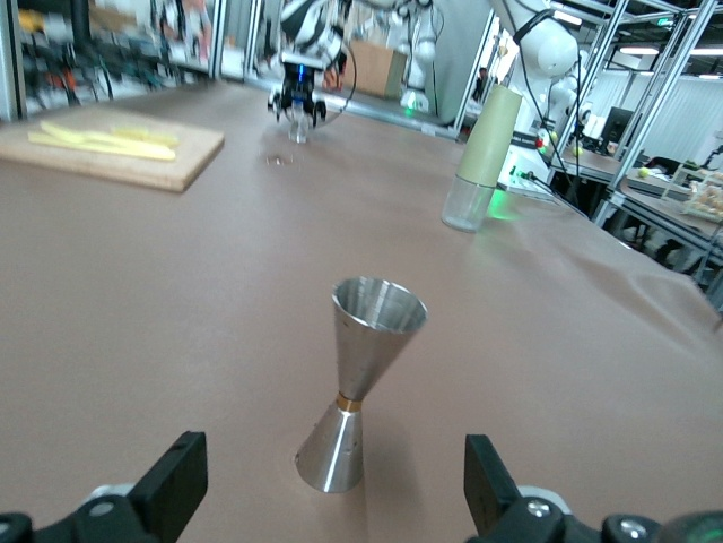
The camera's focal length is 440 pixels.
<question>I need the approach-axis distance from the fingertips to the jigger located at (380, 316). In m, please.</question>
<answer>0.066 meters</answer>
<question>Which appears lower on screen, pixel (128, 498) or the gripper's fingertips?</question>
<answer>pixel (128, 498)</answer>
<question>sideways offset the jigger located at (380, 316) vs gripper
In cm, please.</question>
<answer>1.8 centimeters right</answer>
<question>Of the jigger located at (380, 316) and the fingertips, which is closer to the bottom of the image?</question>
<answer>the fingertips</answer>
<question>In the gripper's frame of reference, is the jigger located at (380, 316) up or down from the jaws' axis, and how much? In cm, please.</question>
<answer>3.6 centimeters up</answer>
